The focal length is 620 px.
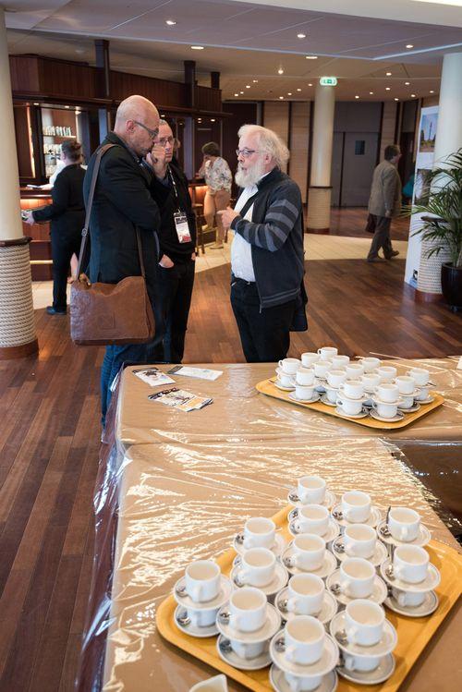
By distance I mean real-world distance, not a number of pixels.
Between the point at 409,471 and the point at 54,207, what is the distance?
484cm

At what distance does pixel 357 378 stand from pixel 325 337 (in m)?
3.58

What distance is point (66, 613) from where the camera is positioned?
223cm

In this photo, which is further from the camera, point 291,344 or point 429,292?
point 429,292

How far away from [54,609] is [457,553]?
1545 millimetres

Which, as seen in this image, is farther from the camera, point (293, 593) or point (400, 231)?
point (400, 231)

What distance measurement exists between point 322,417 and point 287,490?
460mm

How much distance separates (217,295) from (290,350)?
91.2 inches

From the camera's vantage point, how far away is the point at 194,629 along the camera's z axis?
1.08m

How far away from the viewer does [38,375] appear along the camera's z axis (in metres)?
4.61

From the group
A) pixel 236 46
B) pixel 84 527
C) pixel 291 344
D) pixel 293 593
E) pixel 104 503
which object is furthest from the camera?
pixel 236 46

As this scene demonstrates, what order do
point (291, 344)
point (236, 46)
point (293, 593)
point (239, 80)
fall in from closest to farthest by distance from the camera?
point (293, 593) → point (291, 344) → point (236, 46) → point (239, 80)

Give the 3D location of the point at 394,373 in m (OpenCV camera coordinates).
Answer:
(0.55, 0.09, 2.10)

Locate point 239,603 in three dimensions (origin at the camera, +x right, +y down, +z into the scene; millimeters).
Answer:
(15, 437, 1055)

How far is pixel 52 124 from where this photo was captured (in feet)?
33.1

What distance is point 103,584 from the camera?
1.30 metres

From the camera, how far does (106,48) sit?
28.7 feet

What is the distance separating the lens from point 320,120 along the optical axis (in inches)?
500

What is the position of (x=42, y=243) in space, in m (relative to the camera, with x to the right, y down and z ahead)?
(-2.38, -1.29, 7.82)

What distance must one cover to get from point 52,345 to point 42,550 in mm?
2980

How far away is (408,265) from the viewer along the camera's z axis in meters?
8.03

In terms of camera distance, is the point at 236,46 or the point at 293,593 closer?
the point at 293,593

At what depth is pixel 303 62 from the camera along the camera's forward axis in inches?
402
